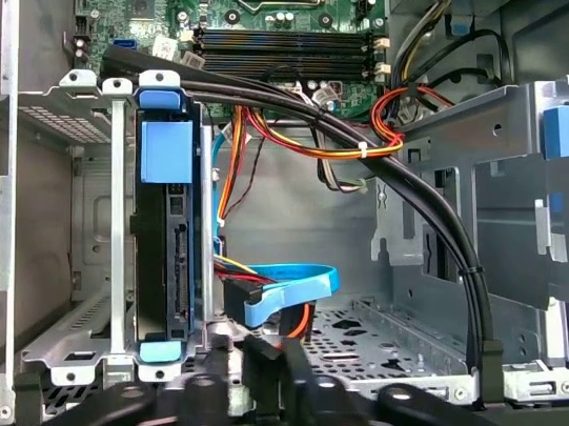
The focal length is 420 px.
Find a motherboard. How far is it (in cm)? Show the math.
Position in the image: (278, 6)
Opposite edges: (76, 24), (384, 24)
Size in pixels = 384 - 76 = 308 px
Actual size ≈ 24.0 cm
Distance from the camera = focal length × actual size / size in pixels = 420 × 24.0 / 308 = 32.7 cm
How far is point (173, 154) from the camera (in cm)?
17.6
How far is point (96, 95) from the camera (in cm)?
18.9
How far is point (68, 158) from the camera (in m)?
0.312
